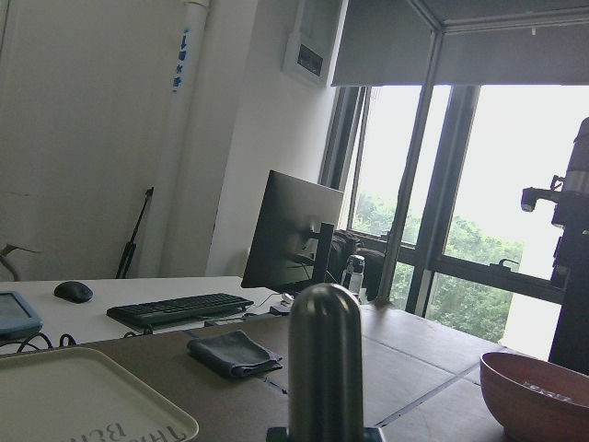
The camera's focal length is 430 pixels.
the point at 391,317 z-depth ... 1273 mm
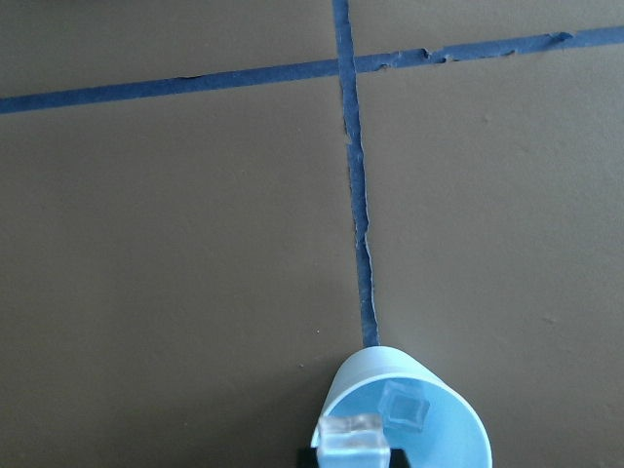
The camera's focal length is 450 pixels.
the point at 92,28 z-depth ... 279 mm
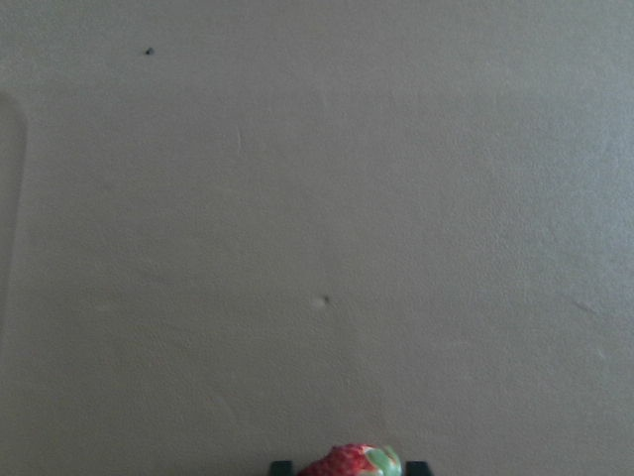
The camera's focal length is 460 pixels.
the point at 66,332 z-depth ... 162 mm
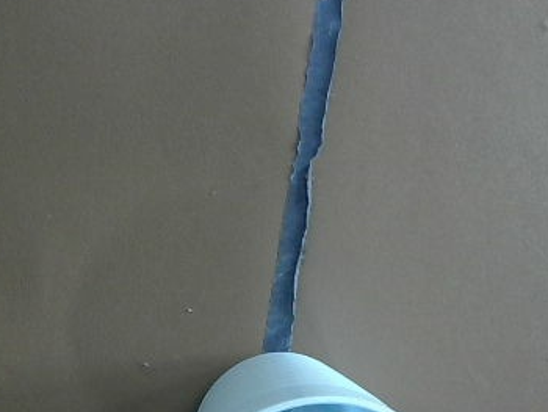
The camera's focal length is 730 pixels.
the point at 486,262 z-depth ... 263 mm
